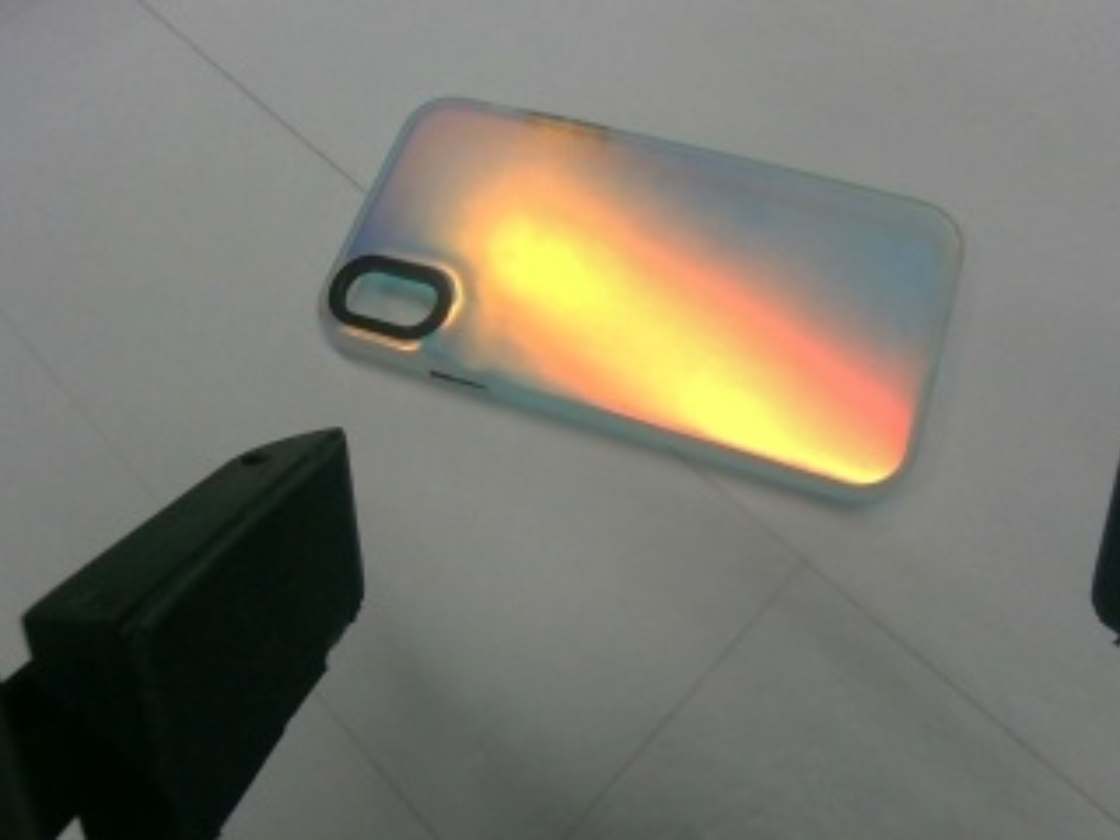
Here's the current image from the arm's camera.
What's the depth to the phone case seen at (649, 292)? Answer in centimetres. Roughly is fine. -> 18 centimetres
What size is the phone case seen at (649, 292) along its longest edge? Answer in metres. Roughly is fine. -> 0.15 metres
